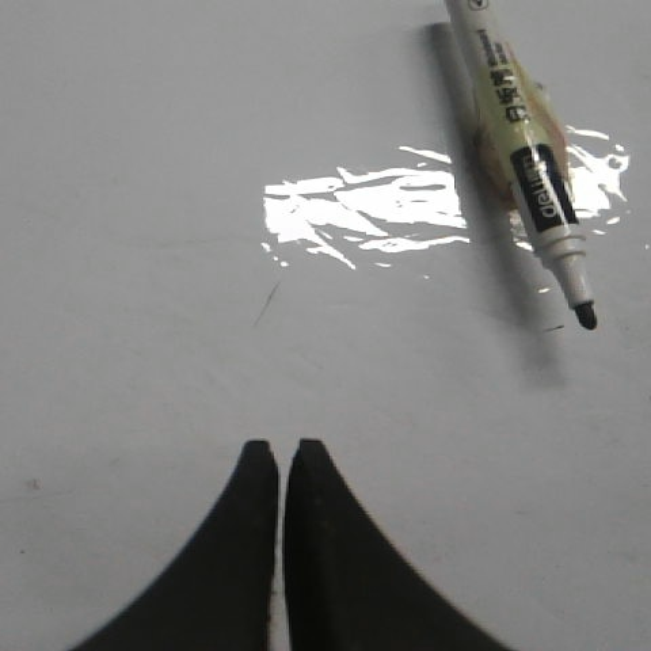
- how far away is the uncapped black-tipped marker at (522, 156) from the camera in this shot
- 209 mm
- Need to align with the whiteboard at (92, 270): what's my horizontal and vertical correction?
- left 59 mm, then up 5 mm
- can u tell if the uncapped black-tipped marker at (522, 156) is left or right of gripper
- right
- How far does the hand have to reach forward to get level with the whiteboard at (92, 270)?
- 109 mm
- In the camera's picture, would you move the gripper up or down to point at the uncapped black-tipped marker at (522, 156)?
- up
